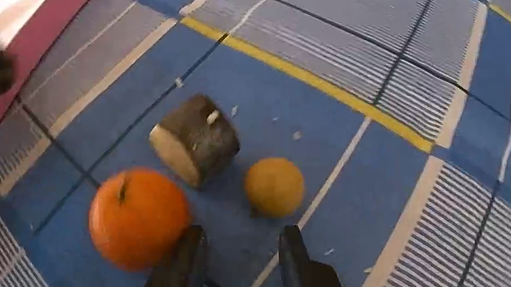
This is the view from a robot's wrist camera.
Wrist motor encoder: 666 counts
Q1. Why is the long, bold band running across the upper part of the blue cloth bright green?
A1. That band is yellow, not green.

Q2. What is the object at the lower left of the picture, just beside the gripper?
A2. An orange fruit

Q3. Edge to edge, how wide is the small yellow fruit seen at 275,187? Tell me briefly.
A3. Maybe 2.4 cm.

Q4. From this vantage point, how far off is the small yellow fruit seen at 275,187? Answer in a sentence.
A4. The small yellow fruit seen at 275,187 sits about 12.9 cm away.

Q5. Roughly how far is the small yellow fruit seen at 275,187 from the orange seen at 138,218 in the actual scene? Tell me briefly.
A5. 5.2 cm

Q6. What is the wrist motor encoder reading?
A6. The wrist motor encoder reads 666 counts.

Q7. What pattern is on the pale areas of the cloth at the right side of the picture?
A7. Stripes

